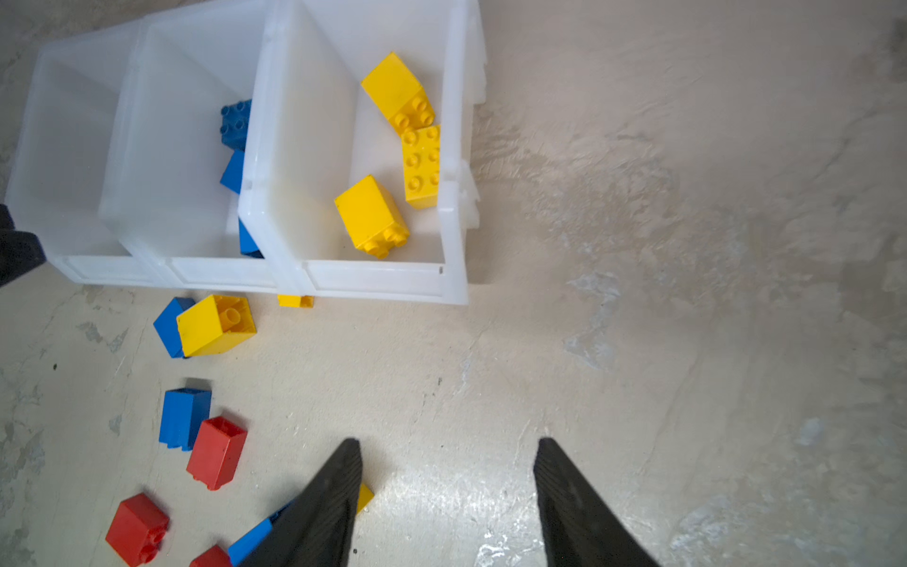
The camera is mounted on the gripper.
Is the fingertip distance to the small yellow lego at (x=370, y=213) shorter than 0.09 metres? no
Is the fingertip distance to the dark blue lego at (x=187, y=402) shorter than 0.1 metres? no
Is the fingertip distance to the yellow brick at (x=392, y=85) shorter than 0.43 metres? yes
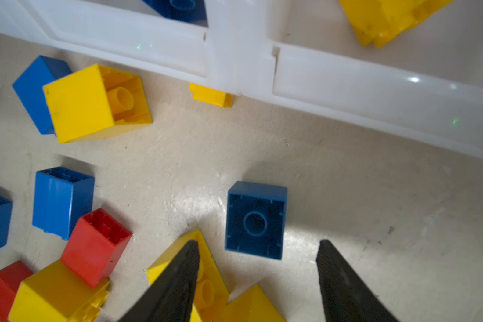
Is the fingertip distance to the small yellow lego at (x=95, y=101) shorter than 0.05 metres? no
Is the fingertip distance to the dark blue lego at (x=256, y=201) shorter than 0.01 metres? no
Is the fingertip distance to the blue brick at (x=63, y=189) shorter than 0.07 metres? no
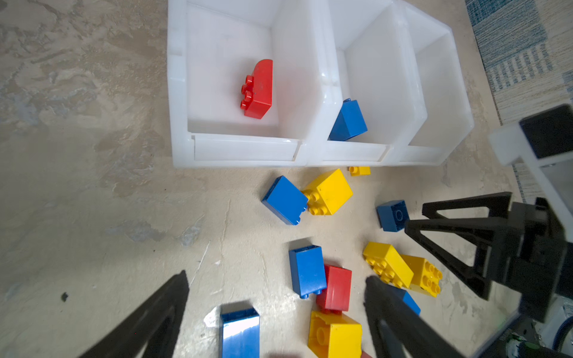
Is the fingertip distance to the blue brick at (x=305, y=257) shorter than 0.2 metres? yes
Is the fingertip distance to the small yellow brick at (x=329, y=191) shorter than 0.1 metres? no
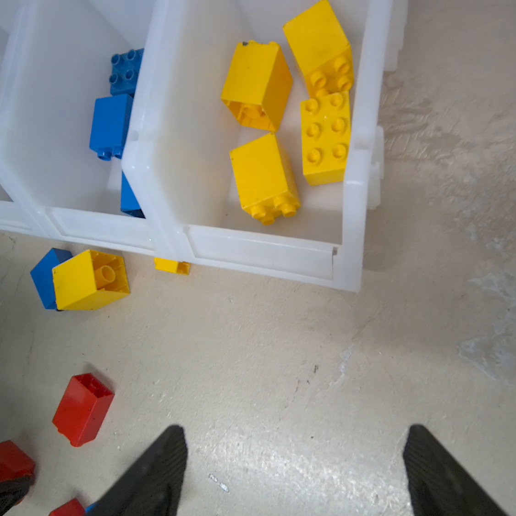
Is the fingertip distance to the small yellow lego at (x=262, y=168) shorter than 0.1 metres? no
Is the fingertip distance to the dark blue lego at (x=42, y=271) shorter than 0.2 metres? no
